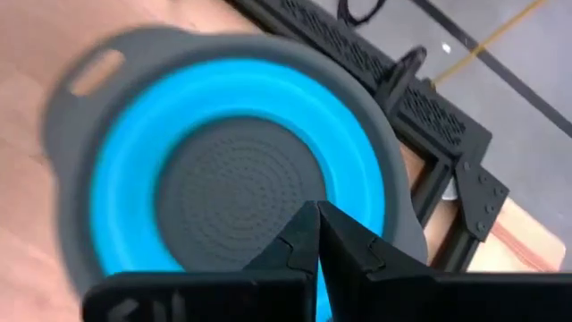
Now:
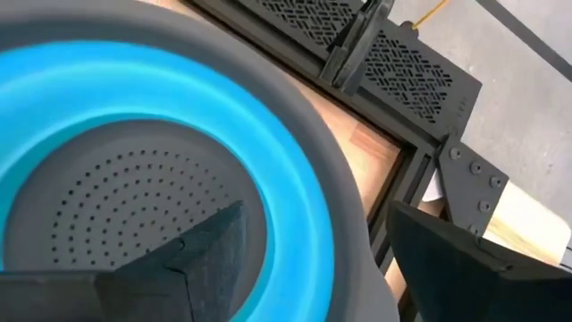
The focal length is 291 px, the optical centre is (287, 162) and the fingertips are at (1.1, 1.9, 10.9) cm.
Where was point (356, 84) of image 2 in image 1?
[396, 110]
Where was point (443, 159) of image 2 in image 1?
[458, 170]
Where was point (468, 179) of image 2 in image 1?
[478, 187]
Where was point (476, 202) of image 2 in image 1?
[483, 204]
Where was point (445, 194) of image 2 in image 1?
[459, 195]
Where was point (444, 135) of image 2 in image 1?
[459, 152]
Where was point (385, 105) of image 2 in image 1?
[416, 127]
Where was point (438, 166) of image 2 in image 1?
[454, 174]
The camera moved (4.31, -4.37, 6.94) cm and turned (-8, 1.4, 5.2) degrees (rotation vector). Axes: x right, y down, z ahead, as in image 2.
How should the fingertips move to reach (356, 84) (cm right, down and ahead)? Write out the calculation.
Same point in image 1: (396, 110)
Lens distortion: small
Without the rotation = (396, 110) rotated by (8, -1.4, -5.2) degrees = (385, 58)
Parallax in x = 385 − 356 = 29 px
Pixels from centre = 385 − 287 = 98 px
Depth = (focal length × move right − pixels from centre × move ahead) ÷ parallax = (291 × 4.31 − 98 × 6.94) ÷ 29 = (1254.21 − 680.12) ÷ 29 = 574.09 ÷ 29 = 19.8 cm
Right of the camera = (x − centre x) × depth ÷ focal length = (356 − 287) × 19.8 ÷ 291 = 4.7 cm
Down from the camera = (y − centre y) × depth ÷ focal length = (84 − 162) × 19.8 ÷ 291 = -5.3 cm
Offset = (right, down, depth) − fingertips = (4.7, -5.3, 19.8) − (1.1, 1.9, 10.9) = (3.6, -7.2, 8.9) cm
Would closing now pinch that exact spot? no
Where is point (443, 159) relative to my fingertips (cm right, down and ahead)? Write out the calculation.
Same point in image 1: (458, 170)
Lens distortion: small
Without the rotation = (458, 170) rotated by (8, -1.4, -5.2) degrees = (448, 114)
Parallax in y = 114 − 159 = -45 px
Pixels from centre = 114 − 162 = -48 px
Depth = (focal length × move down − pixels from centre × move ahead) ÷ parallax = (291 × (-4.37) − (-48) × 6.94) ÷ (-45) = (-1271.67 − (-333.12)) ÷ (-45) = -938.55 ÷ (-45) = 20.9 cm
Right of the camera ≈ 11.4 cm
Down from the camera ≈ -0.2 cm
Offset = (right, down, depth) − fingertips = (11.4, -0.2, 20.9) − (1.1, 1.9, 10.9) = (10.3, -2.1, 10.0) cm
Would closing now pinch that exact spot? no
